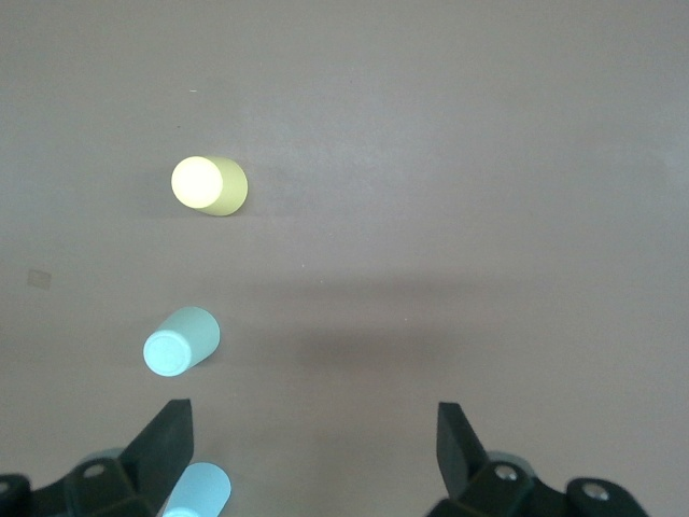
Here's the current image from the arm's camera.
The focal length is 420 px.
How wide is the light blue cup at pixel x=187, y=336, for grasping purposes?
=> Roughly 2.6 inches
How long is the light blue cup at pixel x=187, y=336 from one end to the other?
=> Roughly 3.8 inches
